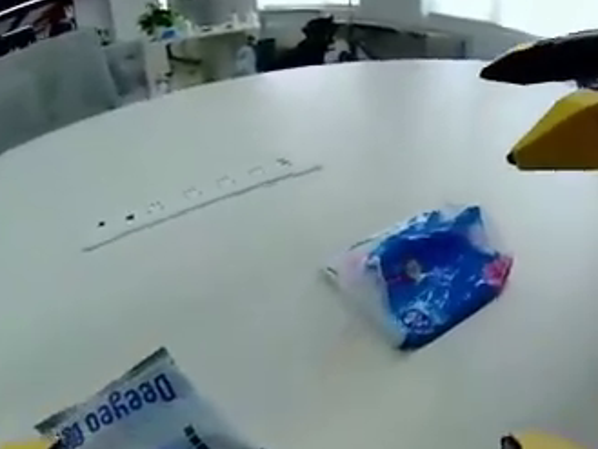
Q1. depth from camera for the crinkled blue tissue pack at x=424, y=271
A1. 27.9 centimetres

Q2. is the spot at x=20, y=73 behind the spot at x=473, y=46 depth-wise
A2. no

Q3. What is the depth value of the white table at x=197, y=306?
A3. 27.3 centimetres

Q4. Give me the range from the camera to the socket strip at x=197, y=199.
A4. 40.9 centimetres

Q5. What is the range offset of the spot at x=346, y=209 behind the spot at x=279, y=280?
A5. 8.5 centimetres

Q6. What's the camera depth reading for the spot at x=398, y=124?
A6. 60.5 centimetres

Q7. Distance of the spot at x=113, y=417 from camera < 8.4 centimetres?
A7. no

Q8. how far is it the socket strip at x=197, y=199 to the white table at x=197, y=306
A8. 16.6 centimetres

